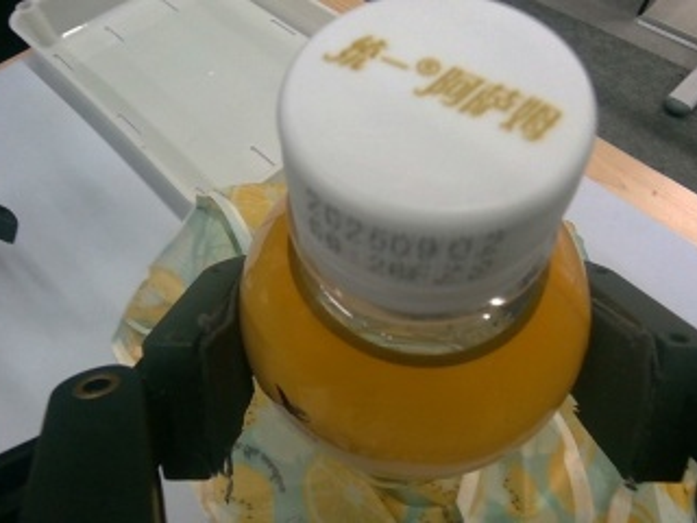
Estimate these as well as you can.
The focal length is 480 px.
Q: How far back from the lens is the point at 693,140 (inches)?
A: 46.8
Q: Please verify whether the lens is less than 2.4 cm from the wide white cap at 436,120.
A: No.
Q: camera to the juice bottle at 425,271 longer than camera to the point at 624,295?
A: No.
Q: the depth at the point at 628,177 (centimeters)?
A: 38.1
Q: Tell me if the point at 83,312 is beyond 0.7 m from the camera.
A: No.
